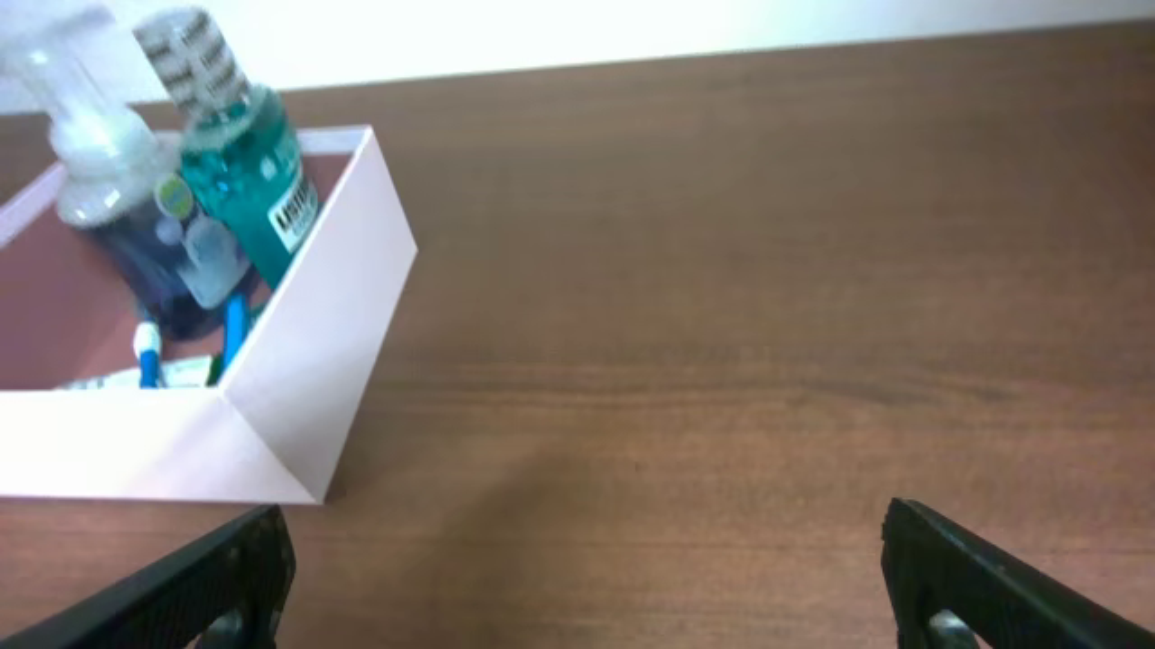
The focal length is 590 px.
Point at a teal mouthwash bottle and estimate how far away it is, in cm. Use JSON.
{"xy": [242, 170], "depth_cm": 26.6}
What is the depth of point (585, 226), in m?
0.413
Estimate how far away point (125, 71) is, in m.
0.618
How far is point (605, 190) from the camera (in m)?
0.442
